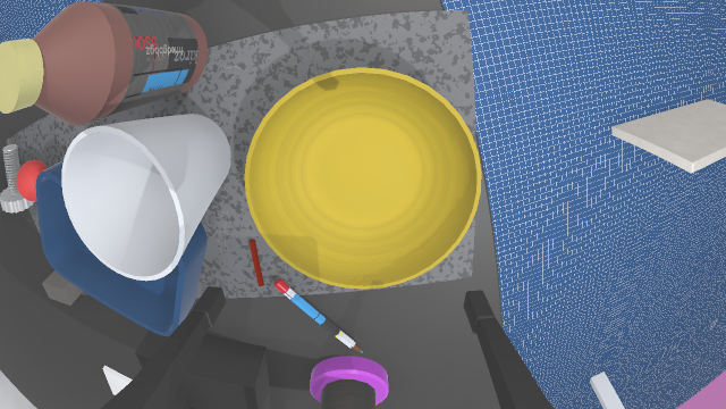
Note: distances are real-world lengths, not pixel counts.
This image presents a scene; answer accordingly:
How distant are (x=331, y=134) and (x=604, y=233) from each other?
1312mm

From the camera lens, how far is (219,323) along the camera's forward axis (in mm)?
310

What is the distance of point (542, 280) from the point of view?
45.32 inches

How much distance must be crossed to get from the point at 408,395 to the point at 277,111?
0.364 metres

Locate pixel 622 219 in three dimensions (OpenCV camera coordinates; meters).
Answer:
(1.057, 0.062, 1.039)

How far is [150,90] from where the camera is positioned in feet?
0.493

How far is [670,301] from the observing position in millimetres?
1280

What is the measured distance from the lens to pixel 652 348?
1471mm

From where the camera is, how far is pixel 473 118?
220mm

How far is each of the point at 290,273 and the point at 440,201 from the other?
0.142m

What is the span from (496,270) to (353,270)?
0.135 meters

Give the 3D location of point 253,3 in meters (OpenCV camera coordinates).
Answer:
(-0.075, -0.138, 0.187)

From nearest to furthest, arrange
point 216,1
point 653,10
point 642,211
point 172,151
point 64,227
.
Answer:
point 172,151, point 216,1, point 64,227, point 653,10, point 642,211

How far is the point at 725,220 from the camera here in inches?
41.45

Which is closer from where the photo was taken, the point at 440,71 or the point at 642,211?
the point at 440,71

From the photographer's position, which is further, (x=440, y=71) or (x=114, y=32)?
(x=440, y=71)

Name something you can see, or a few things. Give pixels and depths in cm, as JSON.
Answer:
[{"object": "bottle", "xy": [101, 61], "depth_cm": 10.2}, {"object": "ball", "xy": [30, 178], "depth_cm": 19.9}, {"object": "cup", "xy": [136, 194], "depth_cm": 19.6}, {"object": "tray", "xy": [107, 283], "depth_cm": 26.1}, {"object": "bolt", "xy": [13, 195], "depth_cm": 20.9}, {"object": "pencil", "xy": [314, 314], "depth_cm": 28.7}]

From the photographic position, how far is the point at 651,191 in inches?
38.75
